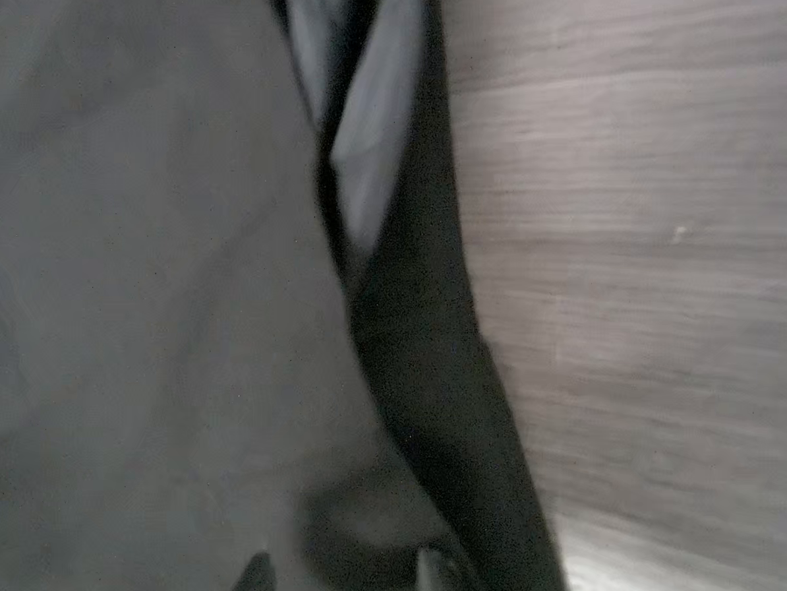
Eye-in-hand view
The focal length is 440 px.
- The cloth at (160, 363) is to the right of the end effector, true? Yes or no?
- no
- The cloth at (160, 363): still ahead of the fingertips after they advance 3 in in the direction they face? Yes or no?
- no
